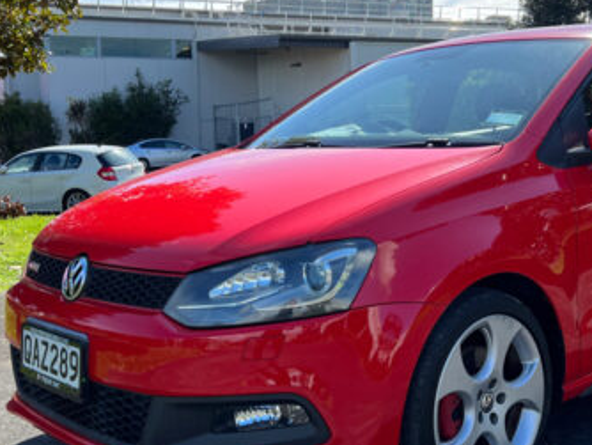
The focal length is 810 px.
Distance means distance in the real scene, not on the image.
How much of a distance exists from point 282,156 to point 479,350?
1.11 m

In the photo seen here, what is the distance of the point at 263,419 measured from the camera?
2.35 meters

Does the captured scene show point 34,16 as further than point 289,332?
Yes

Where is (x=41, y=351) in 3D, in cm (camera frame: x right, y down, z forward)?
(-86, 44, 280)

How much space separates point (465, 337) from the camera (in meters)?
2.55

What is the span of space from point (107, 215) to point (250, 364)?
0.96 metres

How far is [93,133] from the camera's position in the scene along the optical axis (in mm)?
34854

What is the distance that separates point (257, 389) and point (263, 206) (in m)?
0.59

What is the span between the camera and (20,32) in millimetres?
11920

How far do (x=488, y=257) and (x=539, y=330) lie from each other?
1.31ft

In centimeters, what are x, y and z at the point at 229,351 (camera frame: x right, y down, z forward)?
(-18, 36, 228)

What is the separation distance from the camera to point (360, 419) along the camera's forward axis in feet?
7.64

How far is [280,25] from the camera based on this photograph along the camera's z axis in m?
38.7

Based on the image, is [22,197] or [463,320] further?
[22,197]

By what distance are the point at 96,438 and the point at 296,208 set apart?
951mm

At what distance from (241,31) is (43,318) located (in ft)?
119

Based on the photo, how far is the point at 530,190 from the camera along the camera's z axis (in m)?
2.72

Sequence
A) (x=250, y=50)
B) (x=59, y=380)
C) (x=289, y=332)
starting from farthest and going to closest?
(x=250, y=50)
(x=59, y=380)
(x=289, y=332)

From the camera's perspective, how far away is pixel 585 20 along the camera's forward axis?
29.0 metres

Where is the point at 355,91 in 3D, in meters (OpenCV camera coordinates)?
(0.29, -0.64, 3.88)

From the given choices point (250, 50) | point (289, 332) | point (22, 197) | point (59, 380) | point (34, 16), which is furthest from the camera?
point (250, 50)

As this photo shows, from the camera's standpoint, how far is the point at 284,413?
92.2 inches

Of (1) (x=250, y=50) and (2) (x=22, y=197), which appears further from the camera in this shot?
(1) (x=250, y=50)
